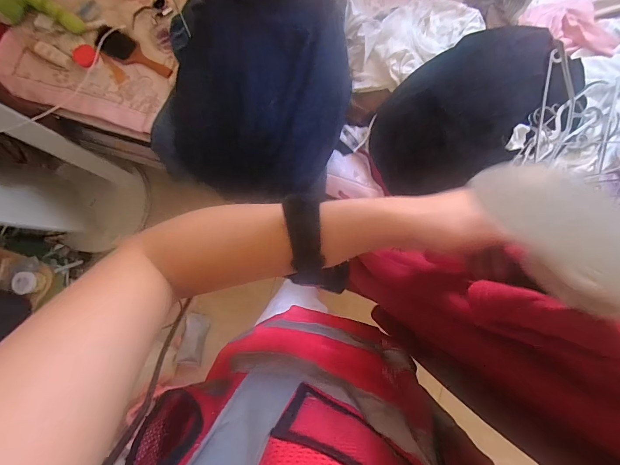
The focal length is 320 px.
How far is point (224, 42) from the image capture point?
84.0 centimetres

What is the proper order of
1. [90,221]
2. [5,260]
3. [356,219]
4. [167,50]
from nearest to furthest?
[356,219] < [167,50] < [5,260] < [90,221]

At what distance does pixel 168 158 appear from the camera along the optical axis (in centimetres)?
93.5

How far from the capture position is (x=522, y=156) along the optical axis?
896mm

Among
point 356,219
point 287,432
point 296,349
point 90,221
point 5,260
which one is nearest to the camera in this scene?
point 287,432

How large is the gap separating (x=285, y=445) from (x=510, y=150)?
91.9cm

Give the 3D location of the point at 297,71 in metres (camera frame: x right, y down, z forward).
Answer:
(-0.033, -0.422, 0.829)

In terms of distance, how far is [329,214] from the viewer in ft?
0.802

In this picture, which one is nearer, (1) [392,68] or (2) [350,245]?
(2) [350,245]

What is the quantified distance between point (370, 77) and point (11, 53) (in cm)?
96.3

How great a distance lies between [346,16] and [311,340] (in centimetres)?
88.2

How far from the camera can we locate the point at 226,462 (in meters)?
0.181

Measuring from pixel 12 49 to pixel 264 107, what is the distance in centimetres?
69.7

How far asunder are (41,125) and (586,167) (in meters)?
1.513

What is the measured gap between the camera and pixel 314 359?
13.94 inches

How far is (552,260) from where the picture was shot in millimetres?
101

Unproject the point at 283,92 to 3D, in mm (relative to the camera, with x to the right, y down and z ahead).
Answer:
(-69, -364, 825)

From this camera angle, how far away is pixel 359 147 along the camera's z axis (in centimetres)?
90.3

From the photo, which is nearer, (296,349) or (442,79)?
(296,349)

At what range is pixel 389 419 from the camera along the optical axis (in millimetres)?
281

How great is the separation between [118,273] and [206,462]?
14.5 centimetres

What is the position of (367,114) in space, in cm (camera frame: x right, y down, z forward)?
(16.1, -33.3, 89.0)

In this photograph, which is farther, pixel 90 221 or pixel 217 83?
pixel 90 221
